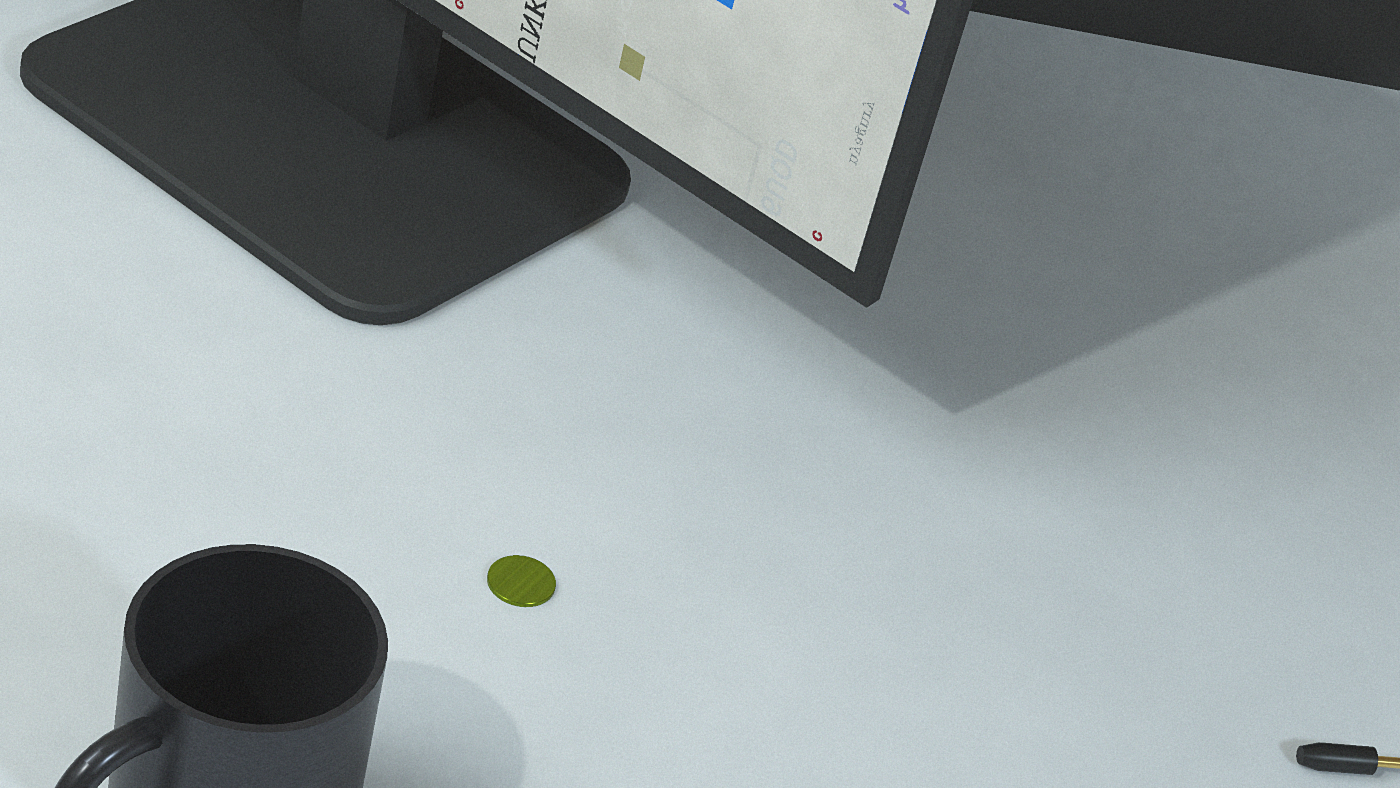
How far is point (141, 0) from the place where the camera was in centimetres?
118.1

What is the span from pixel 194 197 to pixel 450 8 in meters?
0.127

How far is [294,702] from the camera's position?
86.9 cm

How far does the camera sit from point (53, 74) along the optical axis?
3.696ft

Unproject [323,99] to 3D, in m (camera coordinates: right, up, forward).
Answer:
(-0.158, 0.124, 1.152)

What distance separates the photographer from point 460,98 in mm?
1174

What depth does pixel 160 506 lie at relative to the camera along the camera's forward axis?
37.83 inches

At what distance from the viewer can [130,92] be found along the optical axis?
1.128m

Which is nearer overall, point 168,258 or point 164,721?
point 164,721

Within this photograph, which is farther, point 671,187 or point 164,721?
point 671,187

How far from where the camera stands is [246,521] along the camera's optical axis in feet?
3.163

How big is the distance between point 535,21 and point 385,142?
4.89 inches

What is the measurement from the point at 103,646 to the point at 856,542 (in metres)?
0.282

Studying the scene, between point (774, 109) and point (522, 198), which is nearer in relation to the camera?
point (774, 109)

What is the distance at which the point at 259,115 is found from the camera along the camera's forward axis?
1134 millimetres

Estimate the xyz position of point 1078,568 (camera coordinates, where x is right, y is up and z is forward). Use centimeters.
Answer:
(14.3, -6.6, 103.6)

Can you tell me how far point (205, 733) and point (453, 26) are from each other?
0.381 m

